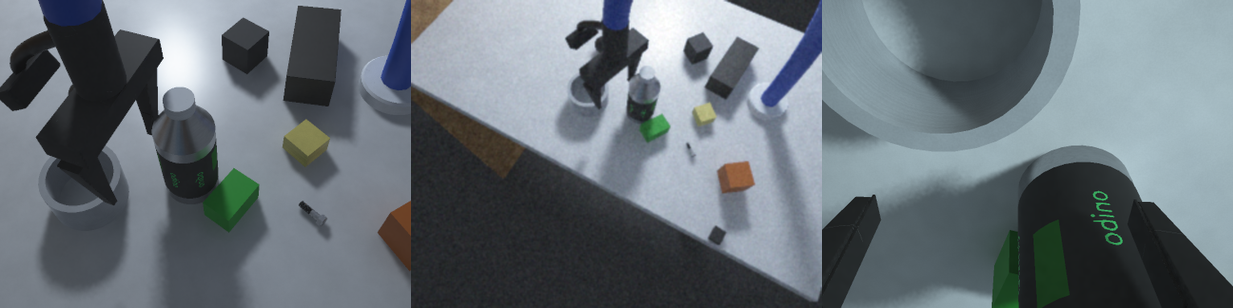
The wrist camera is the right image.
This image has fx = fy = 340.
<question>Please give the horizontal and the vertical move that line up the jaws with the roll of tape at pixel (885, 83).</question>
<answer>left by 4.8 centimeters, then up by 3.1 centimeters</answer>
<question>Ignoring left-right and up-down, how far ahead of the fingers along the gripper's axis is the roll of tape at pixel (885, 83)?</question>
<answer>around 3.9 centimeters</answer>
